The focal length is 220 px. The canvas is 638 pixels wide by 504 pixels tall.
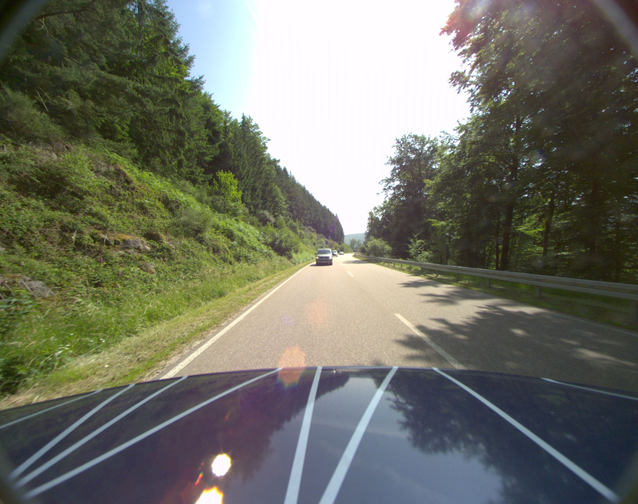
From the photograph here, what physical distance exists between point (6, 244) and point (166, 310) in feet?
14.9

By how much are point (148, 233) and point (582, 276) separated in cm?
2247

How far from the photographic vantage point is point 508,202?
19.3m

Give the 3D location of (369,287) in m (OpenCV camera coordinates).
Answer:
(2.23, 1.48, 10.10)

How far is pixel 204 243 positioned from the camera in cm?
1591

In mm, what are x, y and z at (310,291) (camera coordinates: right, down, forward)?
(-411, 1574, 9390)

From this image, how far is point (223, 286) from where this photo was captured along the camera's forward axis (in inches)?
400

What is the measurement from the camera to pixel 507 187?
20307mm

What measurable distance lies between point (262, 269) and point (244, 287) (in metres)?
3.77

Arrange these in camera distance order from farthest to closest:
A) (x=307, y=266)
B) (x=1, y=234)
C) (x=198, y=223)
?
(x=307, y=266) > (x=198, y=223) > (x=1, y=234)

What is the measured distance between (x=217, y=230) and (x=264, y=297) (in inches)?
579

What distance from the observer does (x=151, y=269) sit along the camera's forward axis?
9.25 m

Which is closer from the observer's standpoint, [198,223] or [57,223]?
[57,223]

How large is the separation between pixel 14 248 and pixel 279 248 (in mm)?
24344

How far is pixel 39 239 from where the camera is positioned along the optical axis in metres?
7.09

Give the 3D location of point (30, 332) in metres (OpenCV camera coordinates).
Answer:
(-4.70, 1.26, 3.63)

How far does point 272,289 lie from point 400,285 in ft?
19.5

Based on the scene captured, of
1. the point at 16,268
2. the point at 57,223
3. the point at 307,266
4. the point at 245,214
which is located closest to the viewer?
the point at 16,268

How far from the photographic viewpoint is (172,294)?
24.9 feet

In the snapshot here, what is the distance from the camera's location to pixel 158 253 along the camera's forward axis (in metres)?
10.7

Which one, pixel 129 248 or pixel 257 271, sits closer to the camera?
pixel 129 248

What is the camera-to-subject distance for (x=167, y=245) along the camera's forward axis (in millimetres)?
11465

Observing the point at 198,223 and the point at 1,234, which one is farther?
the point at 198,223
